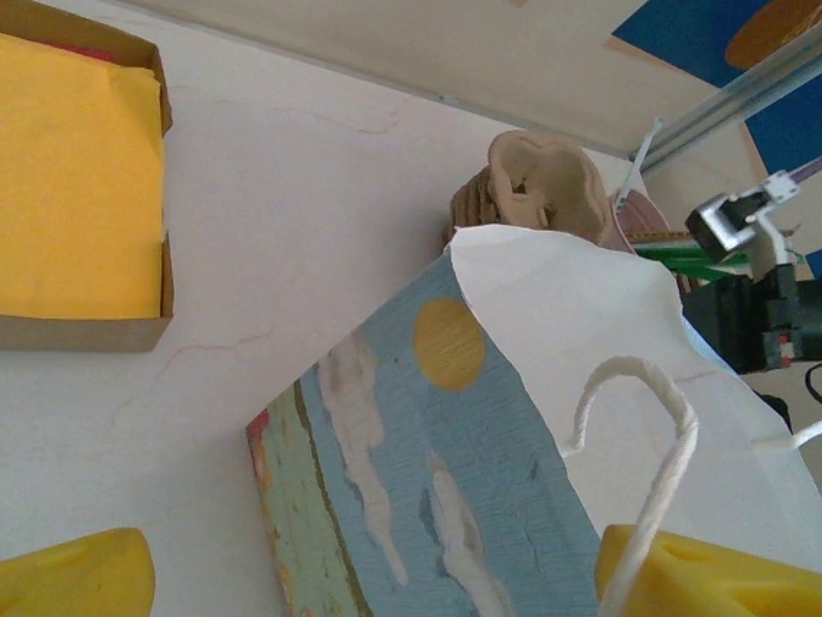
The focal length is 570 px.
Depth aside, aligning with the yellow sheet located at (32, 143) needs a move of 211mm left and 34mm up.
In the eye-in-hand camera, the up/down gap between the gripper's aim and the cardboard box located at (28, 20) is 103mm up.
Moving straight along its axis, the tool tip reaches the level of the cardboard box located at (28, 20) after 342mm.
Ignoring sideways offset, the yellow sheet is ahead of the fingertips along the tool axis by 300mm.
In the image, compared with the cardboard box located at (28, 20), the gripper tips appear lower.
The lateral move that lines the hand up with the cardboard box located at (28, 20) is 219mm left.
